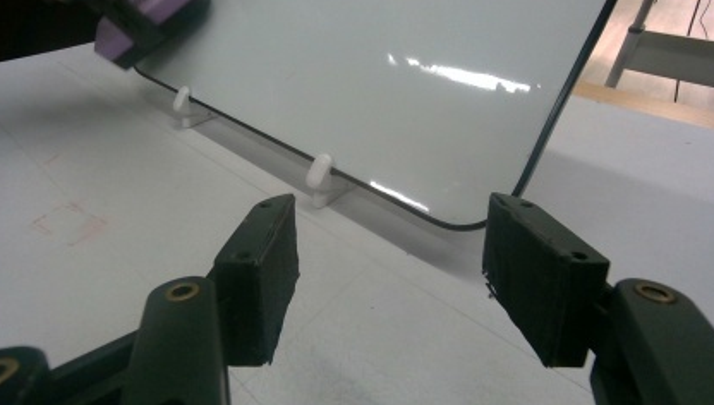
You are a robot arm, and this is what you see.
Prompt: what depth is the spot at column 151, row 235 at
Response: 0.234 metres.

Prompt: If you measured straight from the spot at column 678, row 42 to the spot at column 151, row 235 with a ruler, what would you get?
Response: 1.805 metres.

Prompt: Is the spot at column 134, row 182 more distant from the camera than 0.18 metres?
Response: Yes.

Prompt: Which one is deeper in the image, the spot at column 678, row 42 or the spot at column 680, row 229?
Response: The spot at column 678, row 42.

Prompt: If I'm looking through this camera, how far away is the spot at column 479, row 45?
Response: 0.199 metres.

